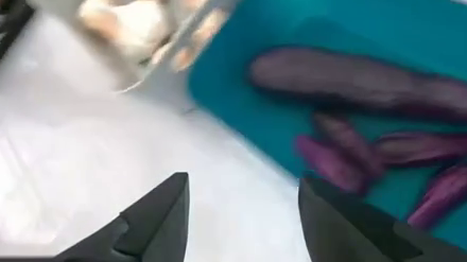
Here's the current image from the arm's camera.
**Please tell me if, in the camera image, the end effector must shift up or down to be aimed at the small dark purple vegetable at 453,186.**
down

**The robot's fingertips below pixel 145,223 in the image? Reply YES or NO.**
NO.

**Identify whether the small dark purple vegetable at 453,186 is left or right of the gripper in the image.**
right

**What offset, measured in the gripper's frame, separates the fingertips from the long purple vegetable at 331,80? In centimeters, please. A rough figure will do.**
right: 7 / up: 0 / forward: 12

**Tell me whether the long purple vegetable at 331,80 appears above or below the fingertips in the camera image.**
Above.

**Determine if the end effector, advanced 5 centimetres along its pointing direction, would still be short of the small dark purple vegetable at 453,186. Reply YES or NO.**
YES.

